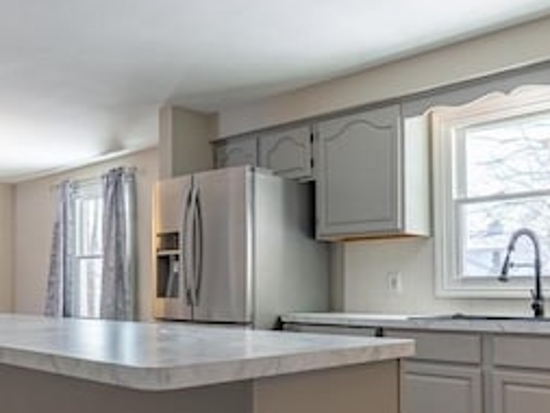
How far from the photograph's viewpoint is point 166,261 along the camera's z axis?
4387mm

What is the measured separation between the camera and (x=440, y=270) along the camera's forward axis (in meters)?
3.82

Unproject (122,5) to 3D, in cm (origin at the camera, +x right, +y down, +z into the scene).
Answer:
(-68, -88, 291)

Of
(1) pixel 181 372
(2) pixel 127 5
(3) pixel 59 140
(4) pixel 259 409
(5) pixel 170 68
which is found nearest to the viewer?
(1) pixel 181 372

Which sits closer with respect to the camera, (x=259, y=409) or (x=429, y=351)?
(x=259, y=409)

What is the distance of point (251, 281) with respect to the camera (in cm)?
378

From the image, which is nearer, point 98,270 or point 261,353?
point 261,353

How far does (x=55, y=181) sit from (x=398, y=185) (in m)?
4.26

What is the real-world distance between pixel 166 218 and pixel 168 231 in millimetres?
89

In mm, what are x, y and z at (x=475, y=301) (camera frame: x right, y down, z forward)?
(1066, 529, 3698)

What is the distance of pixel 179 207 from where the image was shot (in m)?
4.23

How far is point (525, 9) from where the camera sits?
3.19 metres

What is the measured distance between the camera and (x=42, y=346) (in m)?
1.54

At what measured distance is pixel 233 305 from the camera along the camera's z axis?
3.80m

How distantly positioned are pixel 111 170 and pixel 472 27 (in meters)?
3.43

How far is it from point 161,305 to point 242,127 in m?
1.34

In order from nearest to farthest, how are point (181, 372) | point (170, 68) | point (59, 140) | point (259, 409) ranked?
point (181, 372), point (259, 409), point (170, 68), point (59, 140)

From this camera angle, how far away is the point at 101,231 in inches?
242

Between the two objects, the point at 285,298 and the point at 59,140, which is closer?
the point at 285,298

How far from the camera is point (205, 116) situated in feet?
15.6

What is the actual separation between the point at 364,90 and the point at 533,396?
189cm

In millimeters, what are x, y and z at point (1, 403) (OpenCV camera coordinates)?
(-976, 700, 2173)

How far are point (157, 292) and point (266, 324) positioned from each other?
37.3 inches
